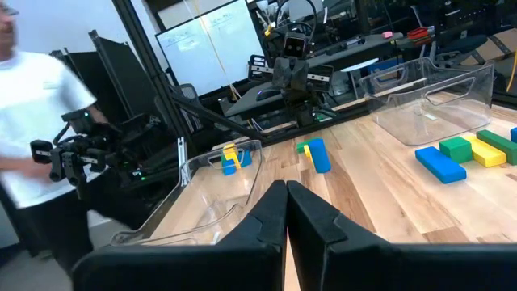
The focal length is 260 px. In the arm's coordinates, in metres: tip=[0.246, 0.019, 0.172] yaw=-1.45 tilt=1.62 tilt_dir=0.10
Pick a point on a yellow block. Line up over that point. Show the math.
Yellow block: pixel (489, 156)
Going straight down, the gripper lands: below the picture
Offset right in the picture ≈ 0.260 m
Offset up in the picture ≈ 0.240 m
Picture right, in the arm's axes = (cos(yaw), sin(yaw)) = (cos(-1.45), sin(-1.45)) = (0.121, -0.993)
Picture up, in the arm's axes = (-sin(yaw), cos(yaw)) = (0.993, 0.121)
Move = offset right * picture right + offset up * picture up = 0.260 * (0.121, -0.993) + 0.240 * (0.993, 0.121) = (0.270, -0.229) m
Target = tip + move = (0.246, 0.019) + (0.270, -0.229) = (0.516, -0.210) m
Distance to move = sqrt(0.270^2 + (-0.229)^2) = 0.354 m
Lined up before the move (within 0.02 m)? 0.354 >= 0.02, so no
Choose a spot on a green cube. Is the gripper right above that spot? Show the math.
Green cube: pixel (455, 146)
Going straight down, the gripper lands: below the picture
Offset right in the picture ≈ 0.235 m
Offset up in the picture ≈ 0.270 m
Picture right, in the arm's axes = (cos(yaw), sin(yaw)) = (cos(-1.45), sin(-1.45)) = (0.121, -0.993)
Picture up, in the arm's axes = (-sin(yaw), cos(yaw)) = (0.993, 0.121)
Move = offset right * picture right + offset up * picture up = 0.235 * (0.121, -0.993) + 0.270 * (0.993, 0.121) = (0.297, -0.201) m
Target = tip + move = (0.246, 0.019) + (0.297, -0.201) = (0.543, -0.182) m
Distance to move = sqrt(0.297^2 + (-0.201)^2) = 0.359 m
Lined up (within 0.02 m)? 0.359 >= 0.02, so no
